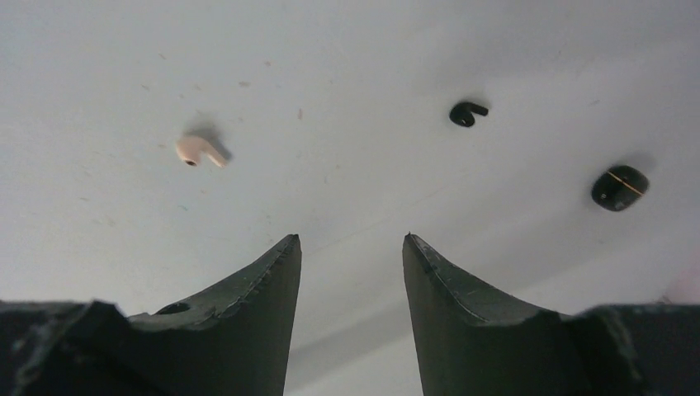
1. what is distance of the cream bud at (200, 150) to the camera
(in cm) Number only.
21.5
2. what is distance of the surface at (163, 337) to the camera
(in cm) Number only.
4.6
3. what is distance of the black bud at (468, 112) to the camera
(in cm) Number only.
24.2
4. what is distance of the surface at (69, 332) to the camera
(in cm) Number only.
3.3
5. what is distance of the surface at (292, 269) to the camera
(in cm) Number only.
12.6
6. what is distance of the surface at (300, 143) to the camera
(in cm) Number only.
23.3
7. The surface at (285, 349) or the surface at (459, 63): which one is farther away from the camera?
surface at (459, 63)
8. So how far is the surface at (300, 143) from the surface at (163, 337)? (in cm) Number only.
19.6
